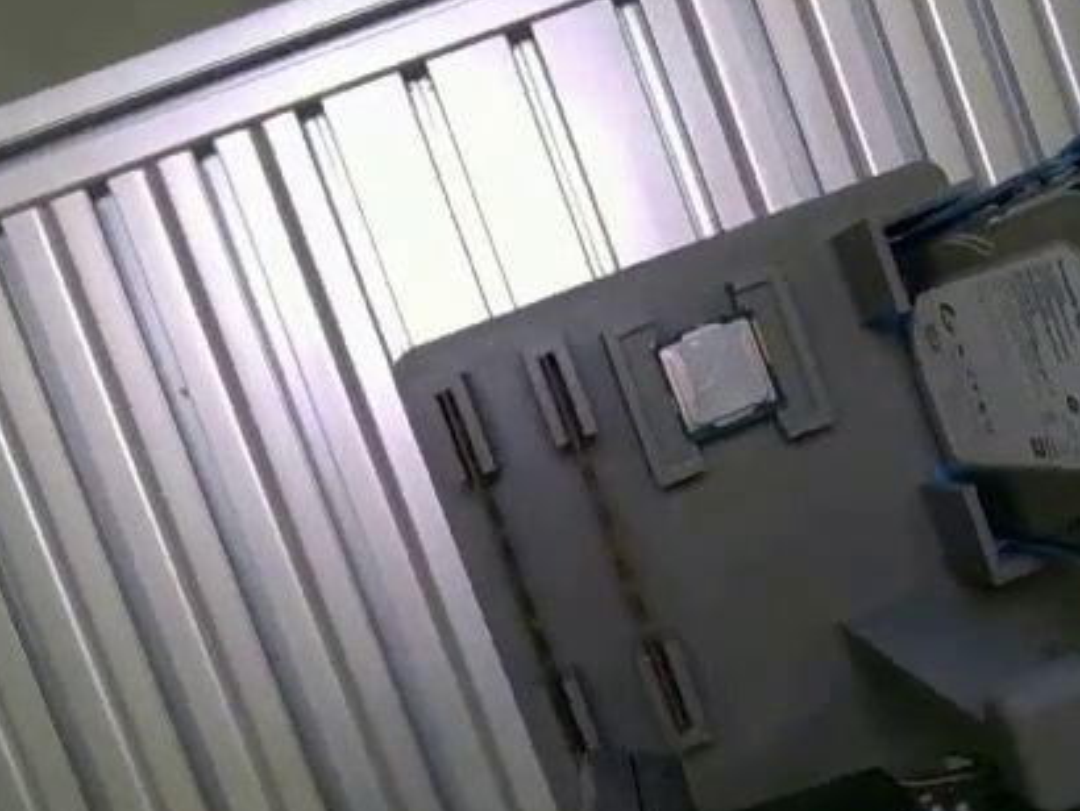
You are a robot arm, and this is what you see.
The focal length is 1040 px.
Which is closer to where the photo was taken from, the blue-framed hard drive or the ram?

The blue-framed hard drive

How far should the jaws open to grab the processor? (Unit: cm)

3.4 cm

What distance separates the grey parts fixture from the camera? (Unit: cm)

36.7 cm

I want to know how far the processor is from the camera. (Unit: cm)

35.1 cm

